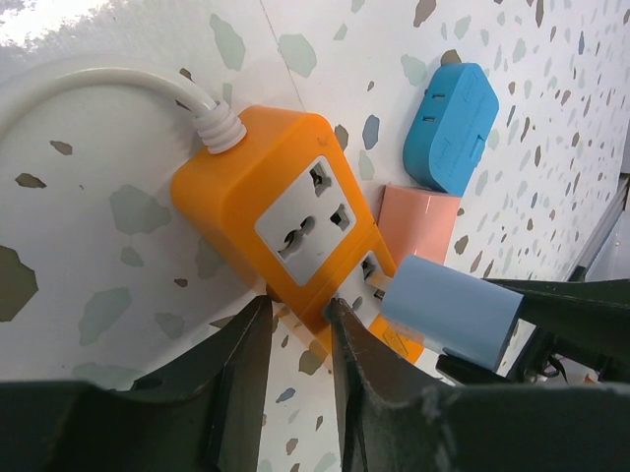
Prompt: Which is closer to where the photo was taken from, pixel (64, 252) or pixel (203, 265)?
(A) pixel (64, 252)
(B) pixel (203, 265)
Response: (A)

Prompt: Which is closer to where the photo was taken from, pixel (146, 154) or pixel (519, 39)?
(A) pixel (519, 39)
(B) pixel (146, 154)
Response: (B)

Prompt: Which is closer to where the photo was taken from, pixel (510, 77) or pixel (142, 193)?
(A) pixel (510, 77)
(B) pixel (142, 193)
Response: (B)

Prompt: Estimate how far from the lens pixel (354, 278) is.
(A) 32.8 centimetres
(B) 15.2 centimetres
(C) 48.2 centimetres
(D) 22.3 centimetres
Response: (B)

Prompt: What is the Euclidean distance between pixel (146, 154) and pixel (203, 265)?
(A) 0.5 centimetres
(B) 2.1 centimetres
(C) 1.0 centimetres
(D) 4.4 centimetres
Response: (D)

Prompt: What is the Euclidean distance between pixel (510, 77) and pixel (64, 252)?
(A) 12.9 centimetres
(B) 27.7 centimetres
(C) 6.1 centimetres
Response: (B)

